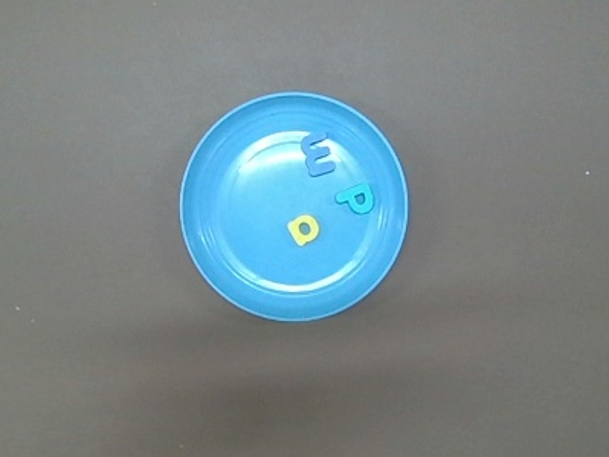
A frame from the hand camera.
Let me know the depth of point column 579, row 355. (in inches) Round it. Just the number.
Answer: 22
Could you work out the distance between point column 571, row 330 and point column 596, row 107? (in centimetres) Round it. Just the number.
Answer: 20
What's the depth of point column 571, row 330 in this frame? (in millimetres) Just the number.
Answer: 555
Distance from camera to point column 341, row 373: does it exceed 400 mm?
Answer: Yep.
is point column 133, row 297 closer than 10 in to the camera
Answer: Nope.
